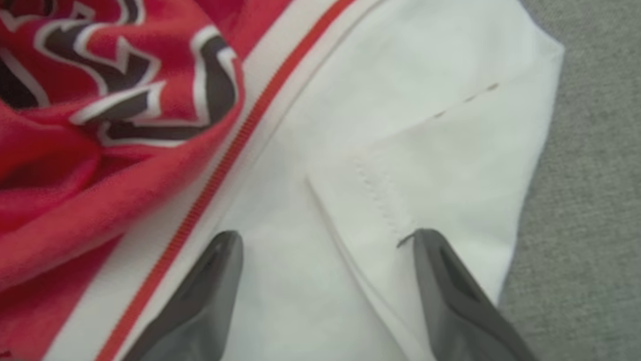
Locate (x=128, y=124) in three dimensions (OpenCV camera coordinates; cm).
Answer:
(-4.0, -1.2, 9.0)

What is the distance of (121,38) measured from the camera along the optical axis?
3.30 inches

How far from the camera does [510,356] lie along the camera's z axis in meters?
0.068

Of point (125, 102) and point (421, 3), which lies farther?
point (421, 3)

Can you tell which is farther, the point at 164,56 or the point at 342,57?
the point at 342,57

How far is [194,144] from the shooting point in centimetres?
8.2

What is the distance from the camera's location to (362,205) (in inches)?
4.14

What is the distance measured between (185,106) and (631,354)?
0.110m

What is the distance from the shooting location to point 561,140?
110 mm

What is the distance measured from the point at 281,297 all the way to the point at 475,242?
0.047 meters

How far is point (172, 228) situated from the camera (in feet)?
0.330

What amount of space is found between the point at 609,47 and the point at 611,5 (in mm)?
15

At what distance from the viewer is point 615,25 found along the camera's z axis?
121mm

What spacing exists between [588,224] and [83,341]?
11.7 cm

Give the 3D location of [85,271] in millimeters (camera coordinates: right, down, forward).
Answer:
(-52, 20, 95)

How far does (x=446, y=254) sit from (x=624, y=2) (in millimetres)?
95

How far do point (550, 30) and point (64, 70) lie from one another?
0.399ft

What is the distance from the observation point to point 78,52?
0.286 feet

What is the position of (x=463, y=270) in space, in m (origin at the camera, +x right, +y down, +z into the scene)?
(0.028, 0.018, 0.085)

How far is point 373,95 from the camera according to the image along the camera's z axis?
0.112m
